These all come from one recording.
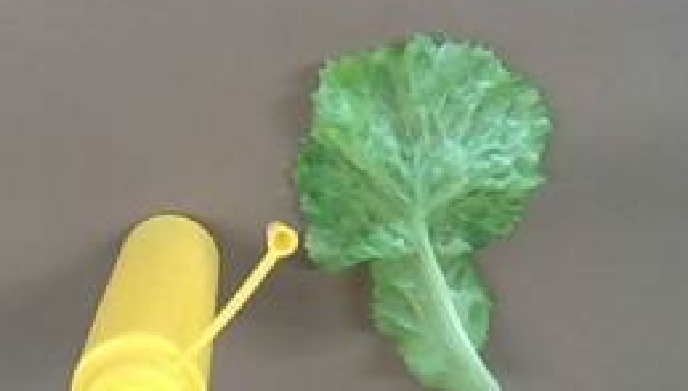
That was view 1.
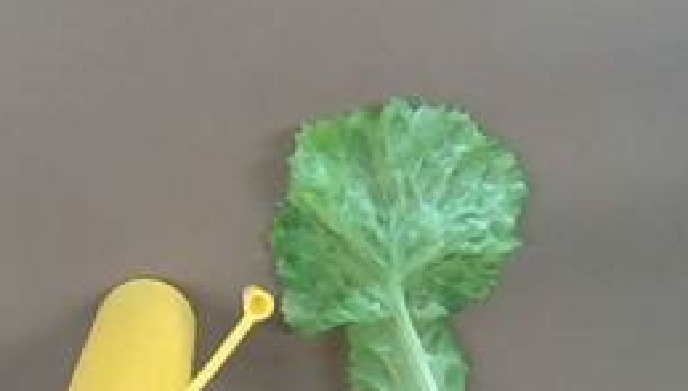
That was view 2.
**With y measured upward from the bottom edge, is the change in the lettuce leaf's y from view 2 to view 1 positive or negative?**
Positive.

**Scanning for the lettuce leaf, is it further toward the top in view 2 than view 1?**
No.

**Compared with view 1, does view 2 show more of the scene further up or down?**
Up.

